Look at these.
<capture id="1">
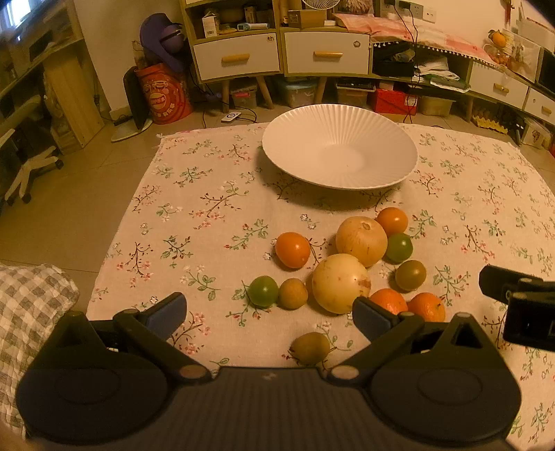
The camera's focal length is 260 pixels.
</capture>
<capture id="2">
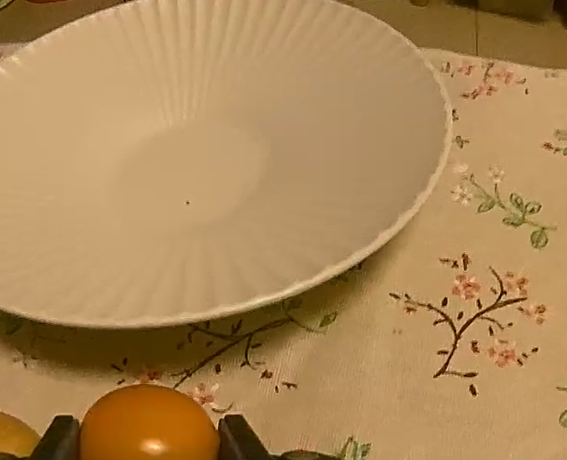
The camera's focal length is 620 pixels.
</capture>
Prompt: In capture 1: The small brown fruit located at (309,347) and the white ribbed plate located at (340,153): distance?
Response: around 27.4 centimetres

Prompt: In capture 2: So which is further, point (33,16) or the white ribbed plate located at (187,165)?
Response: point (33,16)

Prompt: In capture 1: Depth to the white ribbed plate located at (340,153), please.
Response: around 35.3 centimetres

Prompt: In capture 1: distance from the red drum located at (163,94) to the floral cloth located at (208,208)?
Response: around 113.4 centimetres

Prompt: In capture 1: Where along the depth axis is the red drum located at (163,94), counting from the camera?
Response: around 108.4 centimetres

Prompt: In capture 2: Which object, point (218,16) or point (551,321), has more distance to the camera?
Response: point (218,16)

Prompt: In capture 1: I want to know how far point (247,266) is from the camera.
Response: around 25.9 centimetres

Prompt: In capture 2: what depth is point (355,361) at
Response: around 19.6 centimetres

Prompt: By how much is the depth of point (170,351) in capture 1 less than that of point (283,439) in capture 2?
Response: 11.0 centimetres

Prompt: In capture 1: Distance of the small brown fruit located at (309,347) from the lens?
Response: around 19.4 centimetres

